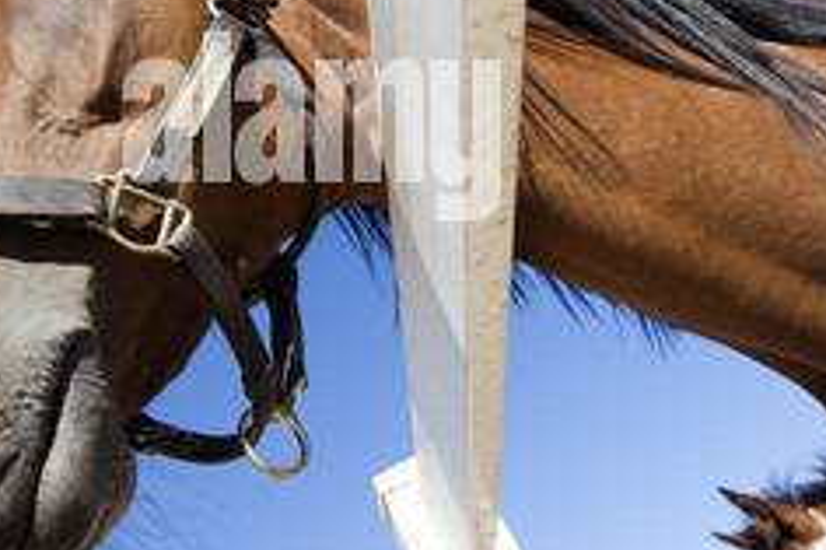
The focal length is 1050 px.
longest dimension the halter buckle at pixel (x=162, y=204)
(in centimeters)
6.3 cm

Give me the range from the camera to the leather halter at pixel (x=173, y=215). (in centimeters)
62.0 cm

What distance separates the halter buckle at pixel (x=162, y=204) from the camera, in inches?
24.3 in

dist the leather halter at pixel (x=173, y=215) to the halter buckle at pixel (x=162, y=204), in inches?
0.4 in

